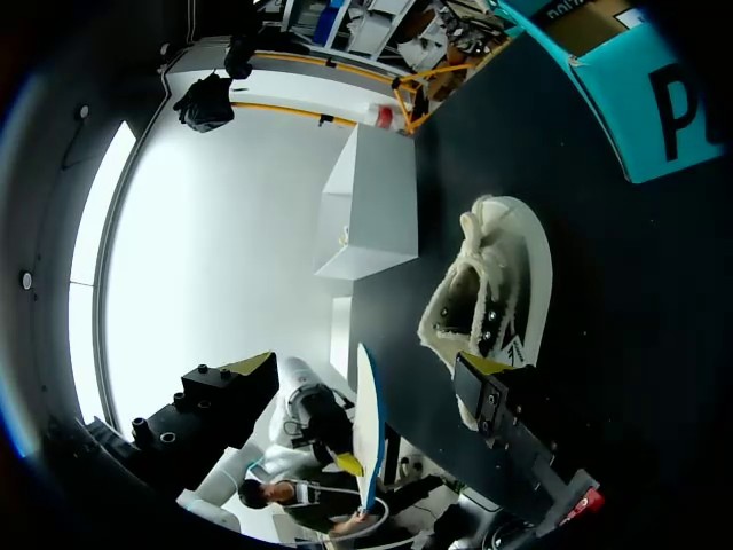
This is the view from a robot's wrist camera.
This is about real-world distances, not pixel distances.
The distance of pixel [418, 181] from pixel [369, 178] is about 111 millimetres.
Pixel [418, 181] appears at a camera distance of 479 millimetres.
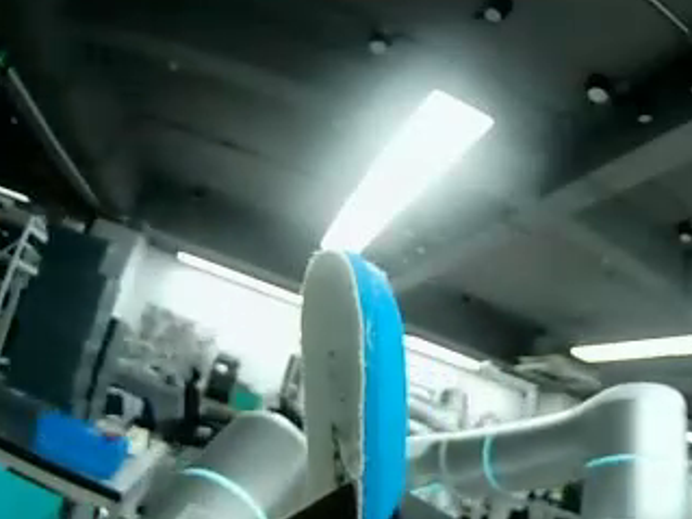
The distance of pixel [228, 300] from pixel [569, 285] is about 3437 millimetres.
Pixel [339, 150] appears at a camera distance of 3235 millimetres.
